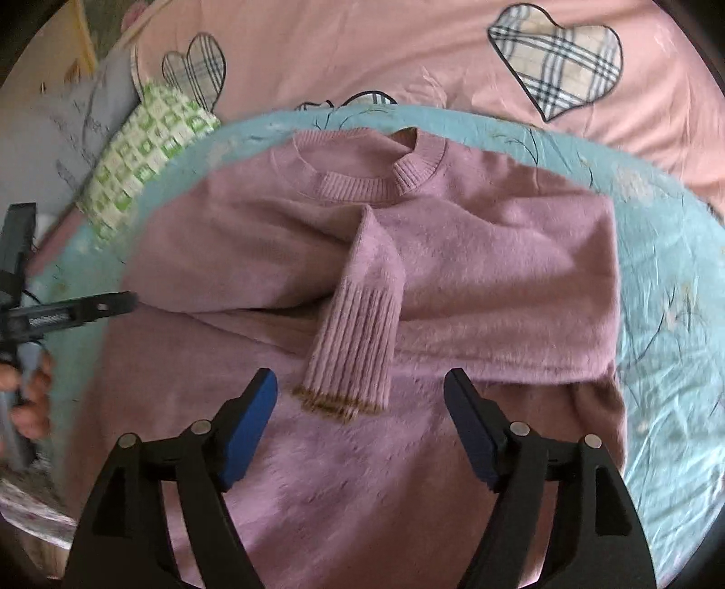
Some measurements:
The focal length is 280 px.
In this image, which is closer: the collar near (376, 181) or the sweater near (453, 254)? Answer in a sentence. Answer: In the comparison between the collar near (376, 181) and the sweater near (453, 254), the closer to the camera is the sweater.
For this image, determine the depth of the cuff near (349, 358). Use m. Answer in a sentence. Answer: The cuff near (349, 358) has a depth from the camera of 0.141 m.
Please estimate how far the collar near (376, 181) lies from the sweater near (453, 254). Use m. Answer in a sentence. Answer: A string stretched from the collar near (376, 181) to the sweater near (453, 254) would measure 0.098 m.
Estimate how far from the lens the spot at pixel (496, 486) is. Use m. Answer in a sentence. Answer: The distance from the camera to the spot at pixel (496, 486) is 0.060 m.
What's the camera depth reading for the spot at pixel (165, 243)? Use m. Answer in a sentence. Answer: From where the picture was taken, the spot at pixel (165, 243) is about 0.253 m away.
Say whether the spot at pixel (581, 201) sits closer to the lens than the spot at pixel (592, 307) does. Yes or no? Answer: no
